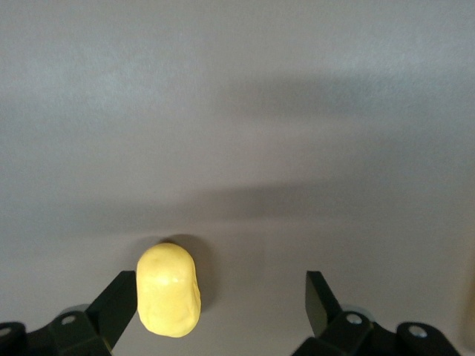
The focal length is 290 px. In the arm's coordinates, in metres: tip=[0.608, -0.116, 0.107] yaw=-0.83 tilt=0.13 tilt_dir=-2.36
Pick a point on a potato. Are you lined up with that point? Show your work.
Potato: pixel (169, 289)
Spot straight below the gripper: (228, 221)
Gap right in the picture ≈ -0.049 m
Gap up in the picture ≈ -0.043 m
Picture right, in the arm's axes = (cos(yaw), sin(yaw)) = (cos(-0.83), sin(-0.83)) = (0.675, -0.738)
Picture up, in the arm's axes = (-sin(yaw), cos(yaw)) = (0.738, 0.675)
Move = gap right × picture right + gap up × picture up = -0.049 × (0.675, -0.738) + (-0.043) × (0.738, 0.675) = (-0.065, 0.007) m
Target = tip + move = (0.608, -0.116) + (-0.065, 0.007) = (0.543, -0.109) m
Length of the move = √((-0.065)² + 0.007²) = 0.065 m
Lined up (within 0.02 m)? 0.065 ≥ 0.02, so no
